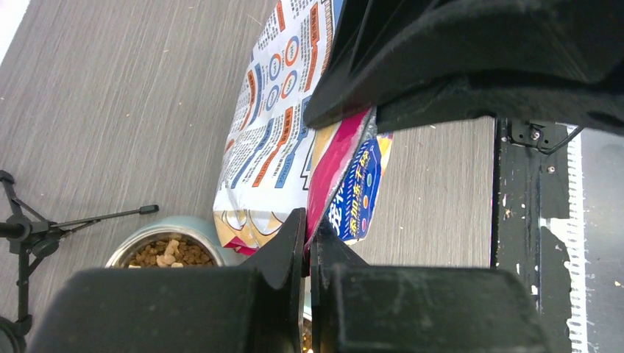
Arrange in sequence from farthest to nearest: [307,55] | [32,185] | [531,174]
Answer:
[531,174] → [32,185] → [307,55]

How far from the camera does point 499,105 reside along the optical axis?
91 mm

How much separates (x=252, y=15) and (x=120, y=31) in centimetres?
19.2

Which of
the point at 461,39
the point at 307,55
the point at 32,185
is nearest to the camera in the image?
the point at 461,39

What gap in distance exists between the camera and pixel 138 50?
0.453m

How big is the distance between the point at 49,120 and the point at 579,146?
763 mm

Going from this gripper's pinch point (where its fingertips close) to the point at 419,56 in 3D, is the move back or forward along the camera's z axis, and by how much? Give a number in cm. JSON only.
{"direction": "back", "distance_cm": 6.5}

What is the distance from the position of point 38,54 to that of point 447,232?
0.618 meters

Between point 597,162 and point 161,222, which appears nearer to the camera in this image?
point 161,222

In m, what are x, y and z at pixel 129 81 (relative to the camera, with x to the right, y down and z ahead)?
(-0.256, -0.134, 0.442)

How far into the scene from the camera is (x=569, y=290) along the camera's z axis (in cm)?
42.9

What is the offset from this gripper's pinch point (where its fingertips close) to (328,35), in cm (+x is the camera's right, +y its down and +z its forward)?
(1.3, -10.6, 4.7)

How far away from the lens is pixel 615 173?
0.480 meters

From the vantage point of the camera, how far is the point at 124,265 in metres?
0.348

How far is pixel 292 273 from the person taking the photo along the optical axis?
0.254 feet

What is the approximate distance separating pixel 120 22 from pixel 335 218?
18.31 inches

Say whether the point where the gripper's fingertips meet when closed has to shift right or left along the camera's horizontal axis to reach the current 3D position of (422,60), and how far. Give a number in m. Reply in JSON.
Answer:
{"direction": "right", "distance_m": 0.033}

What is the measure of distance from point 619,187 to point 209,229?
0.598 m

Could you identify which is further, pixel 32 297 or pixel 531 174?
pixel 531 174

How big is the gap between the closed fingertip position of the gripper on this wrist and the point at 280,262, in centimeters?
6.6

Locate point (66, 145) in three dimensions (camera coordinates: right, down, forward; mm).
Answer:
(-322, -42, 413)

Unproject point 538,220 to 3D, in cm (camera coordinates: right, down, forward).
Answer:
(32.2, 6.1, 44.8)

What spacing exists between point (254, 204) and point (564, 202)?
478 mm

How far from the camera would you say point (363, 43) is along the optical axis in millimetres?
118

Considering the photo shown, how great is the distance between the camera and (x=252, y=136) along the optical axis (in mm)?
275

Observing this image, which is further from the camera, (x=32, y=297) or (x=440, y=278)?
(x=32, y=297)

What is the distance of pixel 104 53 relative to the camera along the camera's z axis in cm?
44.8
